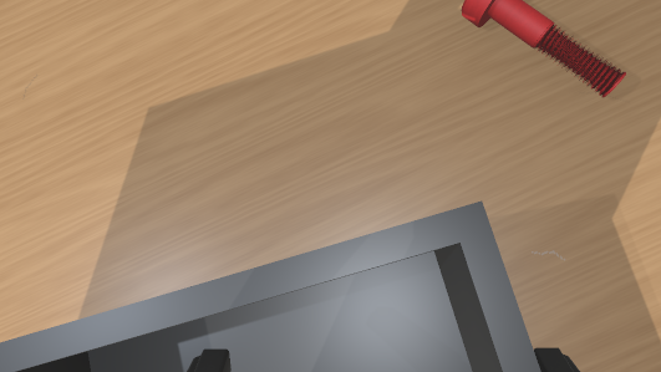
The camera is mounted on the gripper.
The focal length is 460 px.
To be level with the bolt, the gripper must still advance 8.9cm.
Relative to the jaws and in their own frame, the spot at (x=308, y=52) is 2.5cm left, 6.7cm up and 11.4cm forward.
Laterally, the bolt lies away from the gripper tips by 6.3cm right.
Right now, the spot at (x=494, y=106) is 11.6cm from the gripper tips.
